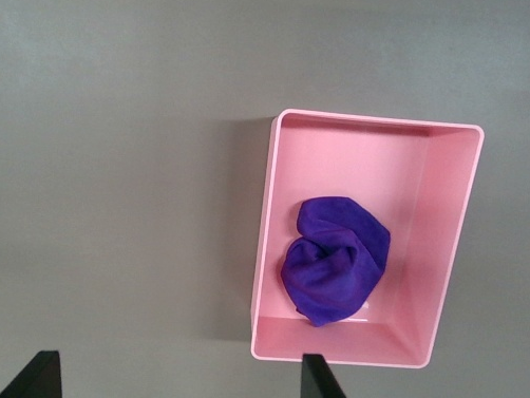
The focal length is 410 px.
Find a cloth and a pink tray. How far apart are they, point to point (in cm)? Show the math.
Cloth: at (333, 269), depth ≈ 56.0 cm
Pink tray: at (408, 170), depth ≈ 57.5 cm
Difference across the image ≈ 17.7 cm
Depth difference = 57.5 − 56.0 = 1.5 cm
Total distance = √(difference across the image² + depth difference²) = √(17.7² + 1.5²) = 17.8 cm
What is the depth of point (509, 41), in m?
0.535
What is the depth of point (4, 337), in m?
0.636
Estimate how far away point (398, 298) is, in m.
0.621
